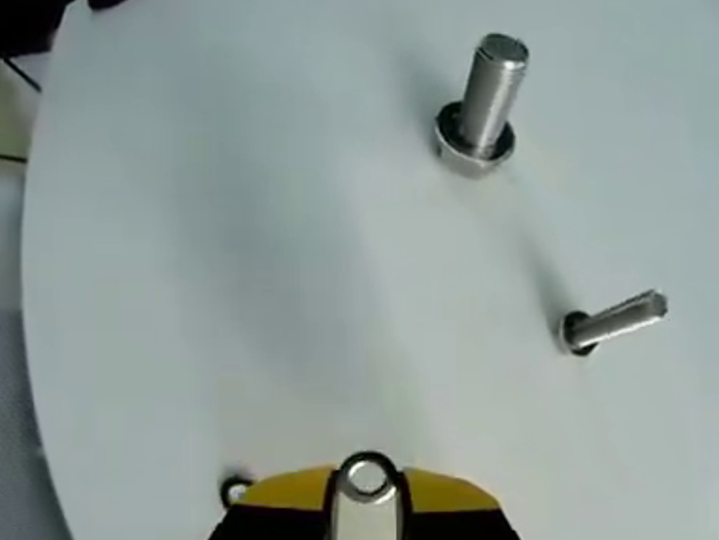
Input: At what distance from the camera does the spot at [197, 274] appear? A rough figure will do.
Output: 16 cm
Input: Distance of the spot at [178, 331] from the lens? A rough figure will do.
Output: 16 cm
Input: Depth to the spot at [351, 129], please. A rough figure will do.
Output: 18 cm
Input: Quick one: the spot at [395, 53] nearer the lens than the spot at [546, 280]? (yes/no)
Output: no
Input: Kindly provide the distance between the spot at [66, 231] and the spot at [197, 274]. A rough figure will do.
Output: 9 cm
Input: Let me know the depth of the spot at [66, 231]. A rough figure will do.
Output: 18 cm
